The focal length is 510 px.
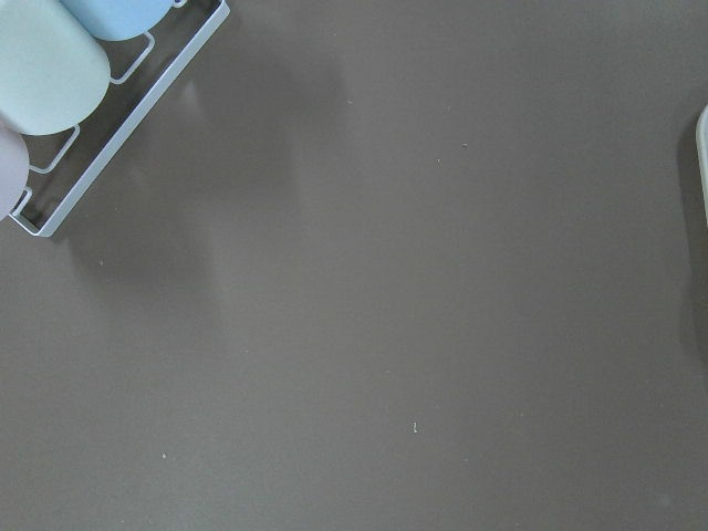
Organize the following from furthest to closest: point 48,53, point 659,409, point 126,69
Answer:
point 126,69 > point 659,409 > point 48,53

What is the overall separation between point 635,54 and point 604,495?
0.312 meters

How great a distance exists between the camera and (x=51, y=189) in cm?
39.3

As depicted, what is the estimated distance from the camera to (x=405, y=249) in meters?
0.373

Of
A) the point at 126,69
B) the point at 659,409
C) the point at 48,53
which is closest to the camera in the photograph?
the point at 48,53

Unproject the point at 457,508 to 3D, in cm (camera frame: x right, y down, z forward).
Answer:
(7.3, 17.0, 36.5)

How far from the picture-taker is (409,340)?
371 mm

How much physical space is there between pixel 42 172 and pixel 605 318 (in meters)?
0.421

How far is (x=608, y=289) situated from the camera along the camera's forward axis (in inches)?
14.25

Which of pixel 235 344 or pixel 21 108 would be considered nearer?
pixel 21 108

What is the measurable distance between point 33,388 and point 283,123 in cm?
27.6

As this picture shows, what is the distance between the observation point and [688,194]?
1.182ft

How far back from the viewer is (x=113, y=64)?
0.389 m

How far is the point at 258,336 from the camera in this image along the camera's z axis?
0.379 meters

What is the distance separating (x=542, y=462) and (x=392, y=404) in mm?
112

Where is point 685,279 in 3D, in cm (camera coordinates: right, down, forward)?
(23.1, 0.8, 35.9)

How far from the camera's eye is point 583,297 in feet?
1.191

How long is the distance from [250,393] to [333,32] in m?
0.274

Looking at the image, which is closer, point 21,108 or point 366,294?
point 21,108

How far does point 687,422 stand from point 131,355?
0.401 m

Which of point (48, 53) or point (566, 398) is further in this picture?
point (566, 398)

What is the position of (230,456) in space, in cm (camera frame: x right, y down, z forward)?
(-9.1, 13.8, 37.7)

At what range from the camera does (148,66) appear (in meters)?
0.389
